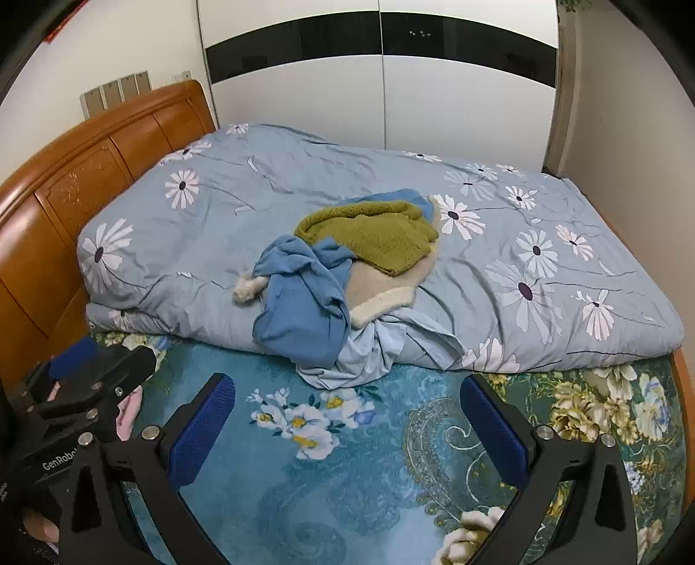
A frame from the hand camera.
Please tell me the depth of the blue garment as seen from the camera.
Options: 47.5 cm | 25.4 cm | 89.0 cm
47.5 cm
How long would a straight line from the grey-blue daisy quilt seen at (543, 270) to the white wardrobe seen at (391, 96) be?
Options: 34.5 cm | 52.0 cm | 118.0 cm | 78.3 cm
118.0 cm
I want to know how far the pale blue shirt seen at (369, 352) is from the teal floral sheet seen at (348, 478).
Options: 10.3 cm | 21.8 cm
21.8 cm
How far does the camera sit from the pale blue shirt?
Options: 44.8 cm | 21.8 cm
44.8 cm
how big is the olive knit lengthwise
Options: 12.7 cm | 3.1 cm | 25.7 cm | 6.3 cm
25.7 cm
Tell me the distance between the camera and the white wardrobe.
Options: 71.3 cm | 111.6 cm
111.6 cm
